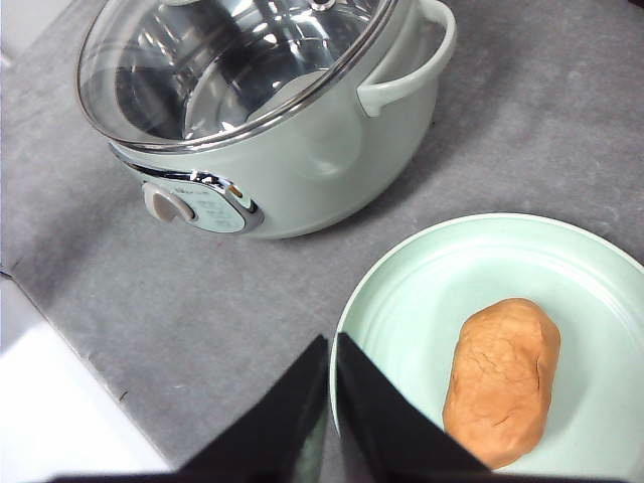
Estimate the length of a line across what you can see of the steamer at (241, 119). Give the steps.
Real size ~ 23.1 cm
Opposite edges: (87, 119), (430, 119)
Apparent size = 430 - 87 = 343 px
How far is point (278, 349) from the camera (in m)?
0.337
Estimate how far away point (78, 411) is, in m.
0.371
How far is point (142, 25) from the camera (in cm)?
37.1
